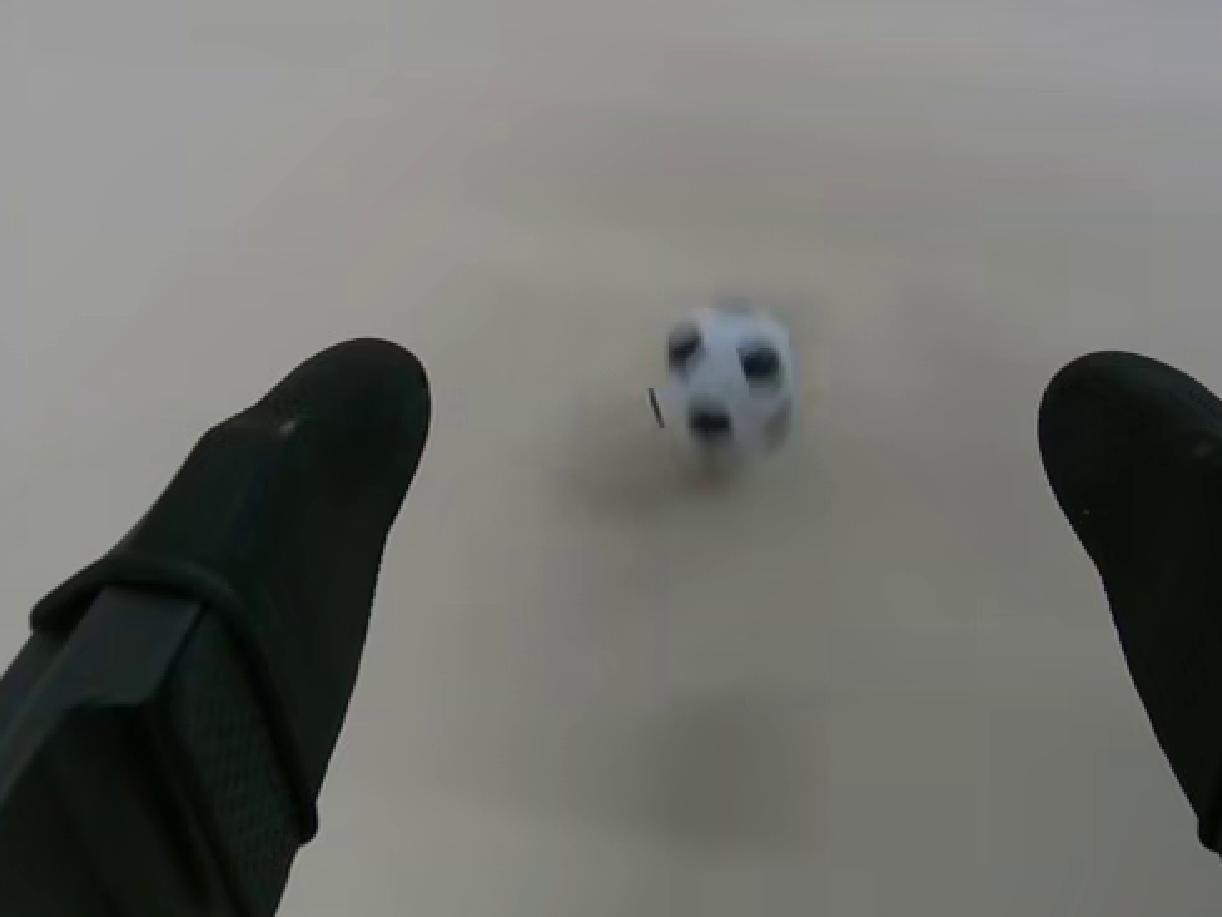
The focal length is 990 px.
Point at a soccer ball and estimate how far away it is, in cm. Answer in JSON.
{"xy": [727, 397], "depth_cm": 14.7}
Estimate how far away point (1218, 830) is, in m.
0.07
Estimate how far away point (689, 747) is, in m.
0.12
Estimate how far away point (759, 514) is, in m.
0.14
